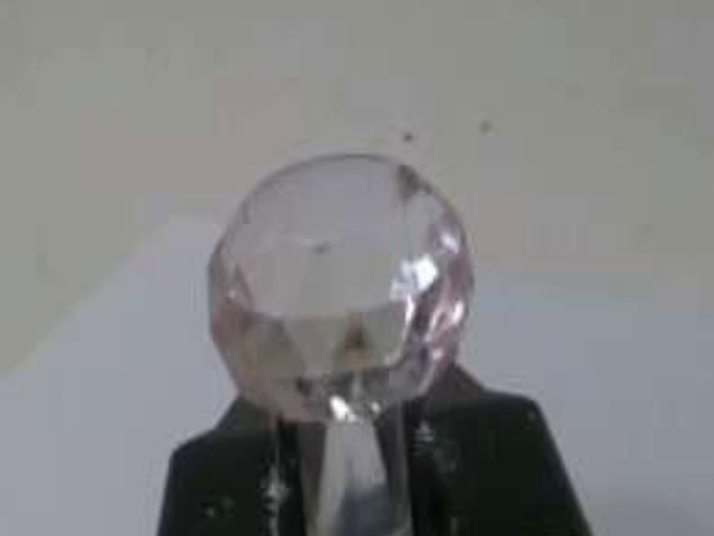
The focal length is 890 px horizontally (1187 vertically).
From where this photo was taken, how far away is the surface at column 131, row 456?
Answer: Approx. 17.5 cm.
What's the range from the camera to the surface at column 342, row 2?
Answer: Approx. 34.7 cm.
How far off is the surface at column 683, row 336 from whoever took this picture?
Answer: Approx. 17.0 cm.
Pick the farther one: the surface at column 509, row 180 or the surface at column 162, row 426.
Answer: The surface at column 509, row 180.
Along the viewing direction, how far away is the surface at column 531, row 212?
Answer: Approx. 21.1 cm.
What depth would a depth sensor at the camera report for the surface at column 663, row 65?
Answer: Approx. 25.1 cm.
